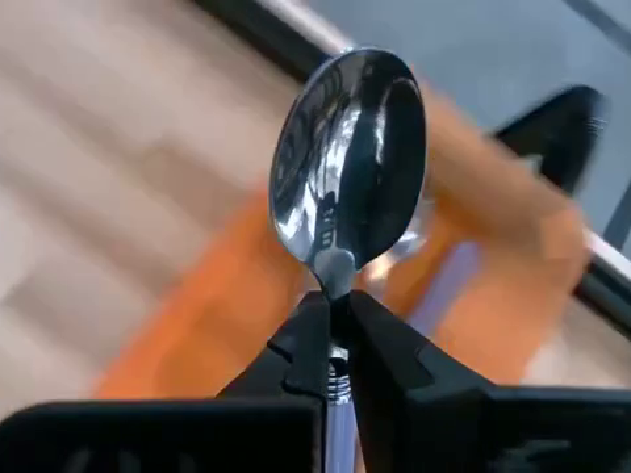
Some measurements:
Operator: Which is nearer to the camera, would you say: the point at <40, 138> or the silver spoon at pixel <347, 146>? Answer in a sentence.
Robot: The silver spoon at pixel <347, 146> is closer.
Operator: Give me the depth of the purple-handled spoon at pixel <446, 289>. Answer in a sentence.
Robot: Its depth is about 23.8cm.
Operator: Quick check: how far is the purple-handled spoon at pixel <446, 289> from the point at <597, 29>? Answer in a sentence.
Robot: My estimate is 133.8cm.
